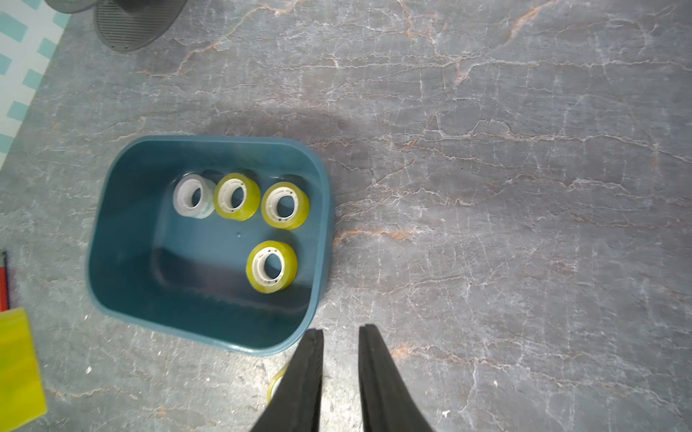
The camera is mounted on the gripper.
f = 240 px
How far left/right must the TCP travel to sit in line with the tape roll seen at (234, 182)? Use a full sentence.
The off-center distance of the tape roll seen at (234, 182) from the gripper centerline is 0.122 meters to the left.
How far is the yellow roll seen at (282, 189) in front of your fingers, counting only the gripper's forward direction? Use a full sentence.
The forward distance from the fingertips along the approach axis to the yellow roll seen at (282, 189) is 0.177 meters.
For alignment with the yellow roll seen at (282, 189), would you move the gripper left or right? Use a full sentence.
The side of the gripper that the yellow roll seen at (282, 189) is on is the left.
